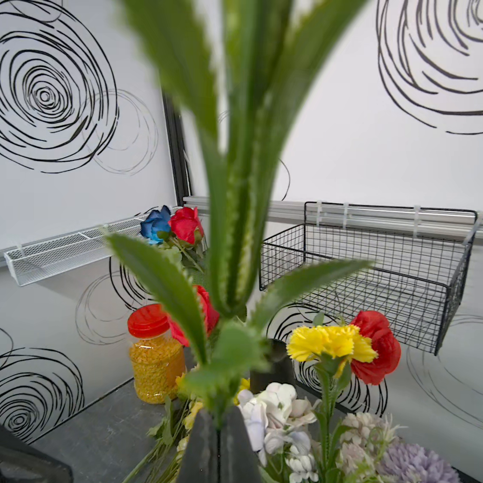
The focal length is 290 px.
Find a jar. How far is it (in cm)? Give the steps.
Location: (156, 351)
Edge pixels: (130, 358), (182, 349)
Apparent span = √((182 − 130)² + (358 − 349)²) = 53 px
Actual span ≈ 12.4 cm
Depth = focal length × actual span / apparent span = 290 × 12.4 / 53 = 67.8 cm
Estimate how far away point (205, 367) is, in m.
0.096
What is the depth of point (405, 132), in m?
0.450
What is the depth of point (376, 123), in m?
0.476
